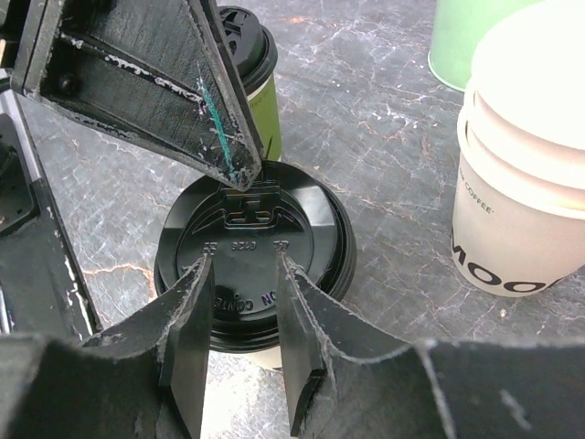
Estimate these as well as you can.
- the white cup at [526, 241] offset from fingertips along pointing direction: 0.024 m
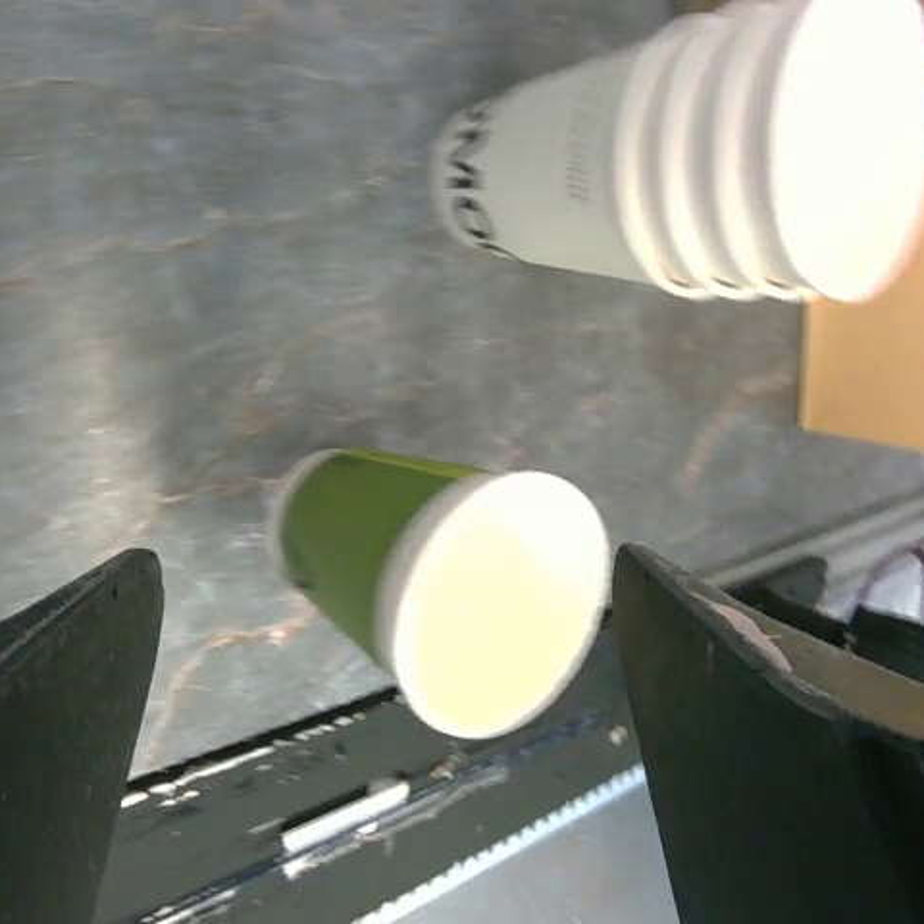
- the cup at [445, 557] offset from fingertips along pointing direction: 0.054 m
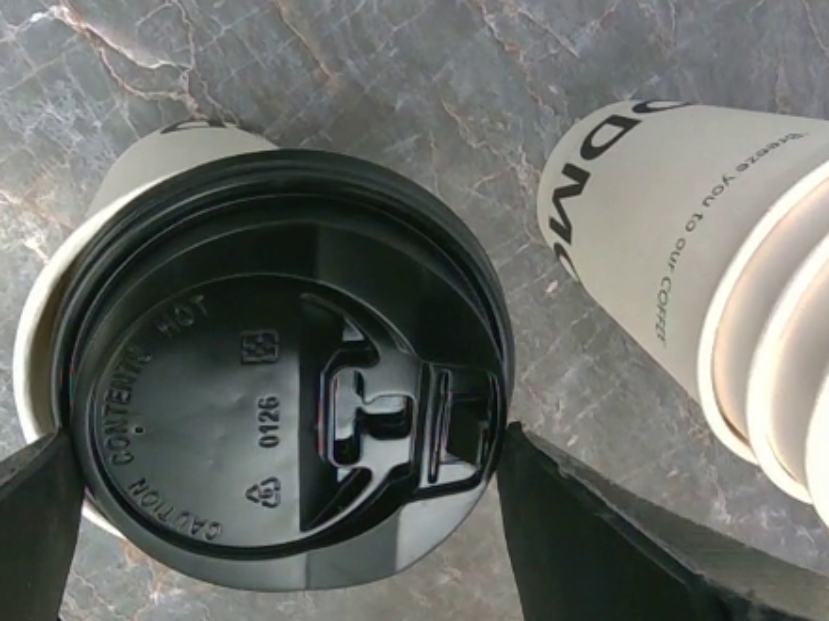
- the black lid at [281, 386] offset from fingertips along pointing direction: 0.007 m
